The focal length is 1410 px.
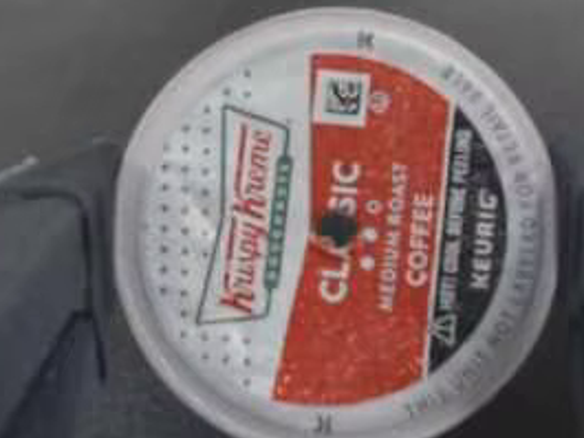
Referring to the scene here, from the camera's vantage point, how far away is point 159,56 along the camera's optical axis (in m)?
0.401

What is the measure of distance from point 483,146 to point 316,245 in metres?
0.016

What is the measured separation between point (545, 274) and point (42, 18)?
1.043 ft

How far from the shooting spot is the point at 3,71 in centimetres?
40.1

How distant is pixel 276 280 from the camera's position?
4.64 inches

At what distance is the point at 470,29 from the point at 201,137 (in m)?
0.294

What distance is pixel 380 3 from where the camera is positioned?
0.412 metres

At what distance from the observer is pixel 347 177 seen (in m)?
0.118

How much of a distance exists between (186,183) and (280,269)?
0.011m

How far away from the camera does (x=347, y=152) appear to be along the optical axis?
11.8 centimetres

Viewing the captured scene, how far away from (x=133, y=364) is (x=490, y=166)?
230mm

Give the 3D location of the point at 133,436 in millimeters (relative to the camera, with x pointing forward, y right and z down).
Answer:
(327, -37, 50)

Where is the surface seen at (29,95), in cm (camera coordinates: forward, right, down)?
(39.5, -7.4, -3.5)

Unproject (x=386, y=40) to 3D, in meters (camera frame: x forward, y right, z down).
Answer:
(0.117, 0.008, -0.015)

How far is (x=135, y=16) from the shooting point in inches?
16.21

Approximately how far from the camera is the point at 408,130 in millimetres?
117

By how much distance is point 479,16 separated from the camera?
40.6 centimetres

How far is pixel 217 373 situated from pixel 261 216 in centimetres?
1.4
